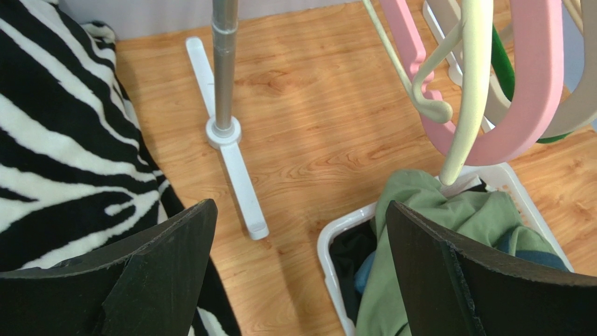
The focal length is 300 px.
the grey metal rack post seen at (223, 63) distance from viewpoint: 12.7 inches.
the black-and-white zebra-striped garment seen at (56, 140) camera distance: 11.9 inches.
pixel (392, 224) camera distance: 5.6 inches.
